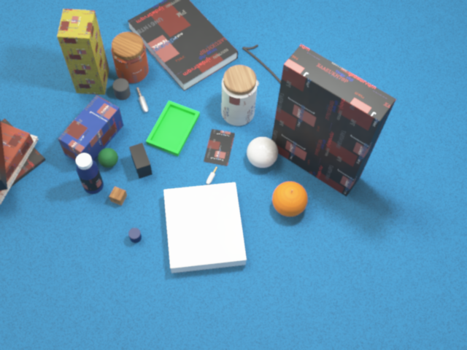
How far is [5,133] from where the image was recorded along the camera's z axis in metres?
1.340

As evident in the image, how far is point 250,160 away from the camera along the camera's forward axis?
53.14 inches

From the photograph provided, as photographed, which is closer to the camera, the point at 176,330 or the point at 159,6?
the point at 176,330

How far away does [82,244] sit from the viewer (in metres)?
1.292

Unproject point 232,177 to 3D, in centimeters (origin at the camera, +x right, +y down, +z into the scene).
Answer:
(-0.2, 0.6, 137.1)

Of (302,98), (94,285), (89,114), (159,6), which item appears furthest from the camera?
(159,6)

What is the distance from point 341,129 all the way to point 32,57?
77.6 centimetres

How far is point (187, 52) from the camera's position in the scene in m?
1.485

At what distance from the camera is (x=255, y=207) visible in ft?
4.397

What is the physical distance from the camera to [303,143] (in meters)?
1.298

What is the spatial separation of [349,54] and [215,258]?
24.41 inches

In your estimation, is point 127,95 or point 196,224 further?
point 127,95

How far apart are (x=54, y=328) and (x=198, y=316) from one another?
0.276 metres

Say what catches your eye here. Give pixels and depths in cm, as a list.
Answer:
- ball (108, 157): 133.9 cm
- block (141, 160): 133.0 cm

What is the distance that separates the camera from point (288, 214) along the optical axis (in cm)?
129.7

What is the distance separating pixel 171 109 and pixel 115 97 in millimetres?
133

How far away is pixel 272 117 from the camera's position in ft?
4.734

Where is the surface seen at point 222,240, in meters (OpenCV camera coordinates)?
(-0.021, 0.131, 1.271)
